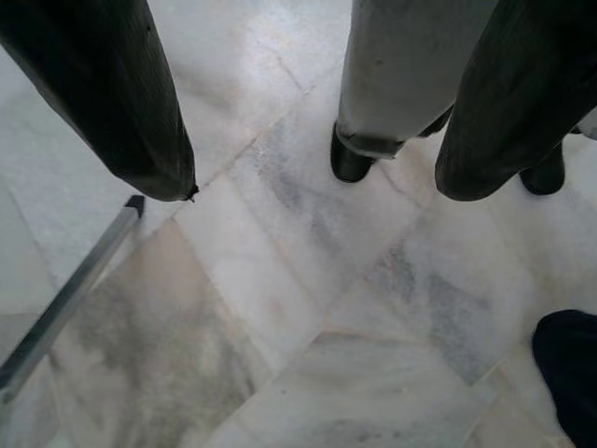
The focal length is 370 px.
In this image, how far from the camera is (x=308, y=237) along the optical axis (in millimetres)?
623

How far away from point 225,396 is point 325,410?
168 millimetres

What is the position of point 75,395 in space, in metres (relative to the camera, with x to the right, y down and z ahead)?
(-0.374, 0.277, 0.619)

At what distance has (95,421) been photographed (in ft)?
2.034

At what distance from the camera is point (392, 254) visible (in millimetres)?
625

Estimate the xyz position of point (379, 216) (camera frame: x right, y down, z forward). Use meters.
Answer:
(0.132, -0.022, 0.624)

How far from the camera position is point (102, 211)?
2.034 feet

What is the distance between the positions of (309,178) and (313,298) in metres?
0.198

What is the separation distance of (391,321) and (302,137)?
1.114ft

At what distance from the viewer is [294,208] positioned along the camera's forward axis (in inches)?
24.53

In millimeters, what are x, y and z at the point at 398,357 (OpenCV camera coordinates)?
(166, 213, 624)

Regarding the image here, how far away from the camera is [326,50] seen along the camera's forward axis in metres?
0.621

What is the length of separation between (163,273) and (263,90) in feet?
1.138

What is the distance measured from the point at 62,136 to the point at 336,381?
611mm

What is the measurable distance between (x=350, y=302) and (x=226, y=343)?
21.7 cm

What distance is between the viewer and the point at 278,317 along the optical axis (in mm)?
623

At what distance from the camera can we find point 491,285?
626 millimetres

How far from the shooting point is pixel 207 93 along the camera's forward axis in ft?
2.035
